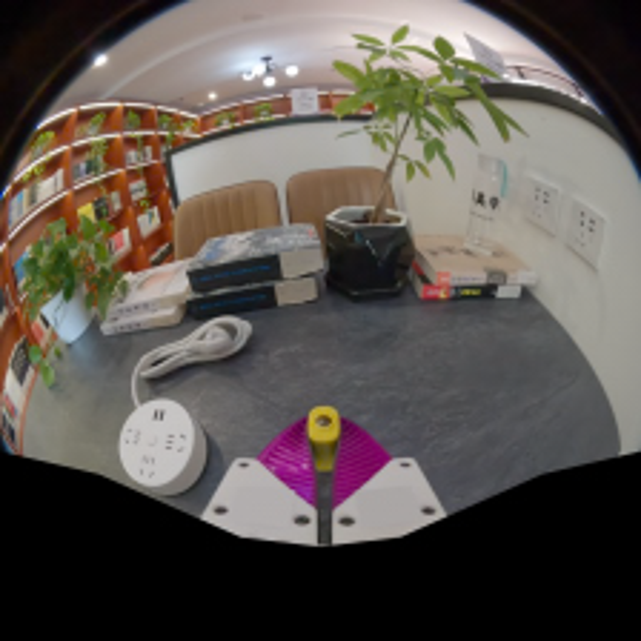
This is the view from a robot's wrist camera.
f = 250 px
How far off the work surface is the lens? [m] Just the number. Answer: 0.21
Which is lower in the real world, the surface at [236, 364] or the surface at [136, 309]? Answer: surface at [236, 364]
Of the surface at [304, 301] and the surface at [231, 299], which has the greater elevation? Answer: surface at [231, 299]
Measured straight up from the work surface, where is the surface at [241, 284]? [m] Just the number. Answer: 0.05
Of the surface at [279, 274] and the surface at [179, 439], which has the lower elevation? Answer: surface at [179, 439]
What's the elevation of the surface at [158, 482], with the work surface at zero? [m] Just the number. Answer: 0.03
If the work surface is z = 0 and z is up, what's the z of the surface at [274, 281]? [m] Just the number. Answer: 0.04
